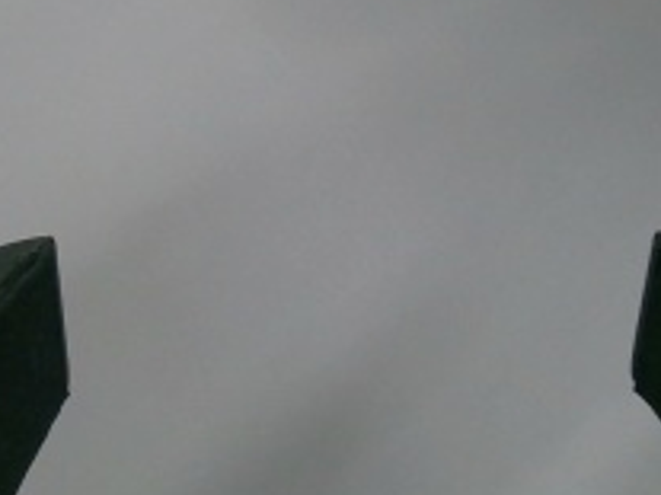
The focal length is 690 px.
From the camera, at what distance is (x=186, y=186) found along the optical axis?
0.192m

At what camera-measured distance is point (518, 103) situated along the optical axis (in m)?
0.204

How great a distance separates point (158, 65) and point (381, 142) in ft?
0.256

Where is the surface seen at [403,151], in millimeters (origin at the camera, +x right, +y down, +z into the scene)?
(20, -27, 196)

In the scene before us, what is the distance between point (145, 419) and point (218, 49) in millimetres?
122

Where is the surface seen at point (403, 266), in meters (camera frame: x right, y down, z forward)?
(0.018, 0.005, 0.176)

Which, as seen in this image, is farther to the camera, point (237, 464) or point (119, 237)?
point (119, 237)

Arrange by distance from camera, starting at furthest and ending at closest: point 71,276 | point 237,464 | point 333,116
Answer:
point 333,116 > point 71,276 > point 237,464

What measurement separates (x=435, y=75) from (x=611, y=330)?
90 mm

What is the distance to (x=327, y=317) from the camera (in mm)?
170

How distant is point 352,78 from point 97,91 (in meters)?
0.081

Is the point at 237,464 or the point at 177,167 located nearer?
the point at 237,464

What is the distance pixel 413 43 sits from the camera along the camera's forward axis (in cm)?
21.9

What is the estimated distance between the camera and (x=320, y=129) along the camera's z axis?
0.201m

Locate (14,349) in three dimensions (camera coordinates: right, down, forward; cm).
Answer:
(-3.8, 1.2, 8.0)

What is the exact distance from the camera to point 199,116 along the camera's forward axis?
205 mm

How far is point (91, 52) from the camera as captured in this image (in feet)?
0.730

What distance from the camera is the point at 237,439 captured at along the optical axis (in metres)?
0.154

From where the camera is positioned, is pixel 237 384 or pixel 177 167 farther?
pixel 177 167

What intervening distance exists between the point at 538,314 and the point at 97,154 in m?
0.129

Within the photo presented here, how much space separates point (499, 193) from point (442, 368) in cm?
5.3

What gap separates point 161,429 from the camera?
0.511 feet

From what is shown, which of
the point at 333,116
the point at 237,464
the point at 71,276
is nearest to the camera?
the point at 237,464
